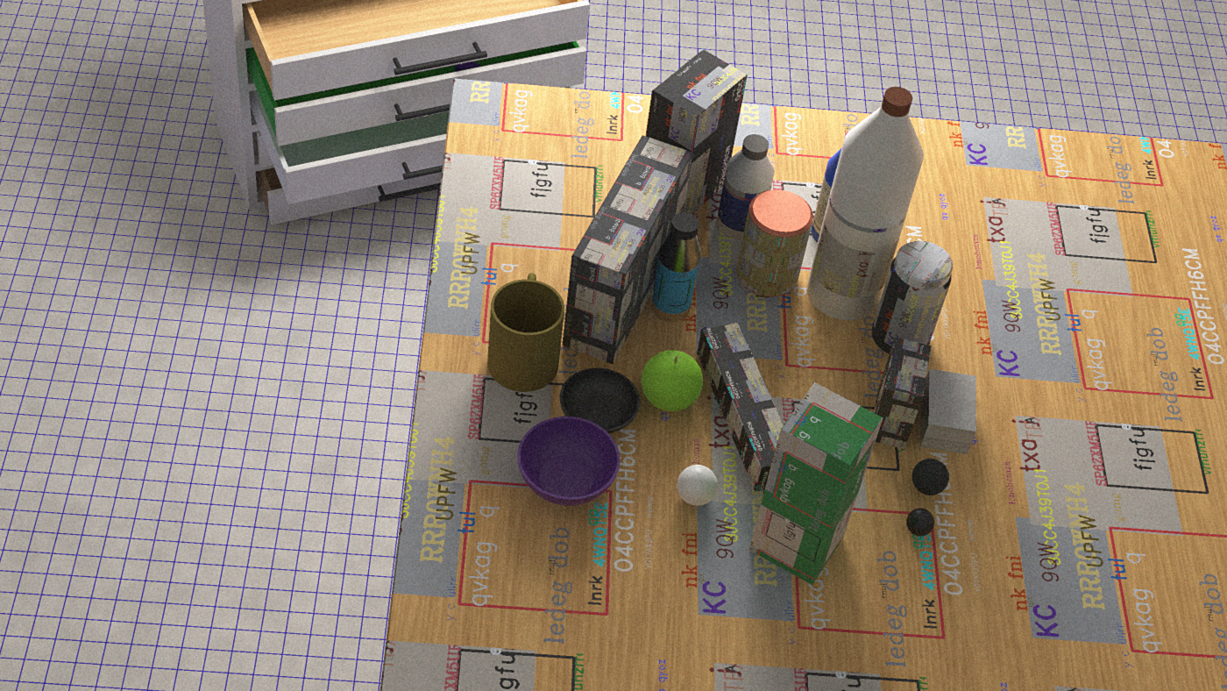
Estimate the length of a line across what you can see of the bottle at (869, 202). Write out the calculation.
Real span: about 8.6 cm
Opposite edges: (831, 192), (906, 213)
Span in the image = sqrt((906 - 831)^2 + (213 - 192)^2) = 78 px
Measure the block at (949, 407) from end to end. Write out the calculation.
Real span: about 8.9 cm
Opposite edges: (943, 450), (955, 373)
Span in the image = sqrt((955 - 943)^2 + (450 - 373)^2) = 78 px
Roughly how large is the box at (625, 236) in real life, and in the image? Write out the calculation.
Real span: about 25.4 cm
Opposite edges: (581, 352), (662, 142)
Span in the image = sqrt((662 - 581)^2 + (352 - 142)^2) = 225 px
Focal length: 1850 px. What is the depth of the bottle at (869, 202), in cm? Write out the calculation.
Depth = focal length * real span / span in the image = 1850 * 8.6 / 78 = 204.0 cm
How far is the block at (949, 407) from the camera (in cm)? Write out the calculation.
Depth = focal length * real span / span in the image = 1850 * 8.9 / 78 = 211.1 cm
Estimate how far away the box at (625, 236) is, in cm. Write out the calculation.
Depth = focal length * real span / span in the image = 1850 * 25.4 / 225 = 208.8 cm
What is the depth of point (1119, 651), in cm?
189.5
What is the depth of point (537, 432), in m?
1.967
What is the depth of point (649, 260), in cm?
206.9
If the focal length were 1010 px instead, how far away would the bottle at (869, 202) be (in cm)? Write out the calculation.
Depth = focal length * real span / span in the image = 1010 * 8.6 / 78 = 111.4 cm
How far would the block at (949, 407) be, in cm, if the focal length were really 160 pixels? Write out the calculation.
Depth = focal length * real span / span in the image = 160 * 8.9 / 78 = 18.3 cm
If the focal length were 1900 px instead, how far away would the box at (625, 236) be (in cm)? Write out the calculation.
Depth = focal length * real span / span in the image = 1900 * 25.4 / 225 = 214.5 cm
